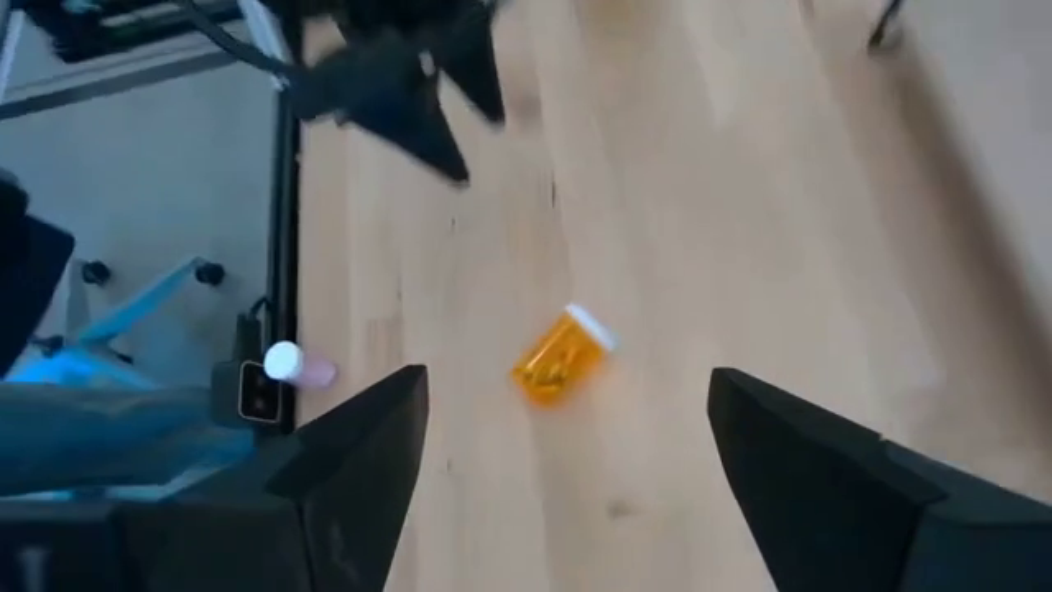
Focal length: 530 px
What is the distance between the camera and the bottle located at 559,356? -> 15.2 in, roughly.
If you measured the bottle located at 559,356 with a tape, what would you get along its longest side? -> Around 3.1 in, longest side.
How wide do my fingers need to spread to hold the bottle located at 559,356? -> I'd say 1.8 in.
